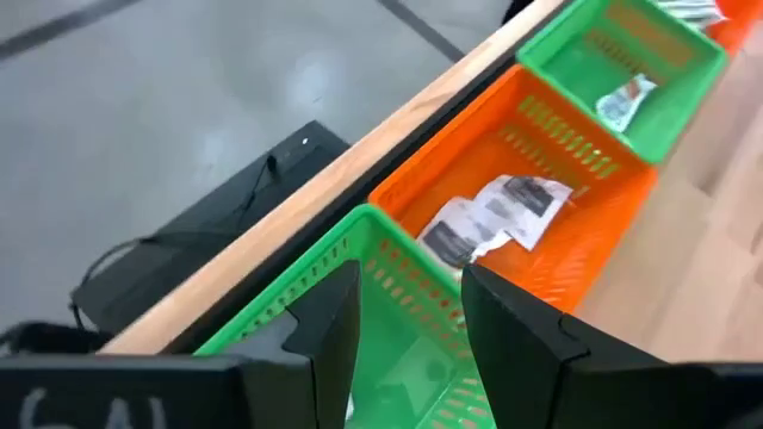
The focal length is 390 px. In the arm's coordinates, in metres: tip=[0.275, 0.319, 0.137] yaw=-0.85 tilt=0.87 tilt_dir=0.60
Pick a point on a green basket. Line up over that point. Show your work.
Green basket: at (417, 385)
Spot straight below the gripper: (372, 359)
Error right in the picture ≈ 0.026 m
Error up in the picture ≈ -0.013 m
Picture right, in the arm's axes = (cos(yaw), sin(yaw)) = (cos(-0.85), sin(-0.85)) = (0.660, -0.751)
Picture up, in the arm's axes = (-sin(yaw), cos(yaw)) = (0.751, 0.660)
Move = error right · picture right + error up · picture up = 0.026 · (0.660, -0.751) + (-0.013) · (0.751, 0.660) = (0.007, -0.028) m
Goal = tip + move = (0.275, 0.319) + (0.007, -0.028) = (0.282, 0.291) m
Length of the move = √(0.007² + (-0.028)²) = 0.029 m
Lined up already (within 0.02 m)? 0.029 ≥ 0.02, so no
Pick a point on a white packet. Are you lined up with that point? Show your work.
White packet: at (526, 198)
Spot straight below the gripper: (372, 359)
Error right in the picture ≈ 0.104 m
Error up in the picture ≈ 0.107 m
Picture right, in the arm's axes = (cos(yaw), sin(yaw)) = (cos(-0.85), sin(-0.85)) = (0.660, -0.751)
Picture up, in the arm's axes = (-sin(yaw), cos(yaw)) = (0.751, 0.660)
Move = error right · picture right + error up · picture up = 0.104 · (0.660, -0.751) + 0.107 · (0.751, 0.660) = (0.149, -0.007) m
Goal = tip + move = (0.275, 0.319) + (0.149, -0.007) = (0.424, 0.312) m
Length of the move = √(0.149² + (-0.007)²) = 0.149 m
Lined up (within 0.02 m)? 0.149 ≥ 0.02, so no
